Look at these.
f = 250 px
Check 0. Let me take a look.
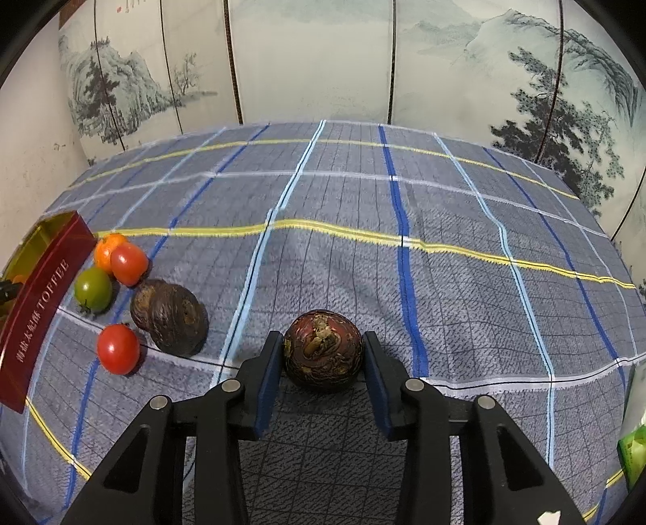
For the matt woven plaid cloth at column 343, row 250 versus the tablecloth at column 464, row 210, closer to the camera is the matt woven plaid cloth.
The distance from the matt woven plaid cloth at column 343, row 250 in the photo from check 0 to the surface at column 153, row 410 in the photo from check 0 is 0.149 m.
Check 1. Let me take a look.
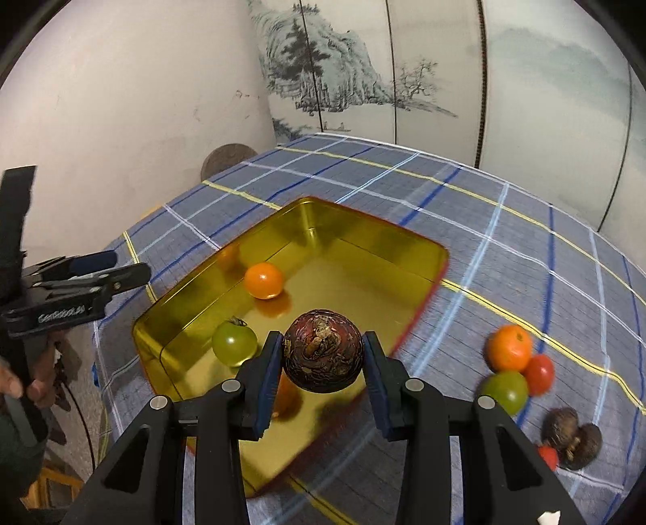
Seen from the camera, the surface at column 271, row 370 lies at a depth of 0.089 m.
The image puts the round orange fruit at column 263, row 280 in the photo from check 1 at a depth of 0.218 m.
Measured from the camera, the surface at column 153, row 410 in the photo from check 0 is 0.057 m away.
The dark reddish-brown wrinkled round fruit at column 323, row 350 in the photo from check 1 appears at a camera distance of 0.102 m.
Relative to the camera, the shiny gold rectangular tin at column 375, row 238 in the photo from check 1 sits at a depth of 0.245 m.
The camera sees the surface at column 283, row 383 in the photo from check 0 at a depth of 0.116 m.
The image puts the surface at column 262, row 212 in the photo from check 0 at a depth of 0.210 m.
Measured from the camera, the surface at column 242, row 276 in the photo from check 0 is 0.163 m away.
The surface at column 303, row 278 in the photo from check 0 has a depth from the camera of 0.159 m.
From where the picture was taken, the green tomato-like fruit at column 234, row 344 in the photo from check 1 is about 0.174 m away.
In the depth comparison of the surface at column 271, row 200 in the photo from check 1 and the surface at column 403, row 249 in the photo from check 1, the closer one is the surface at column 403, row 249 in the photo from check 1.
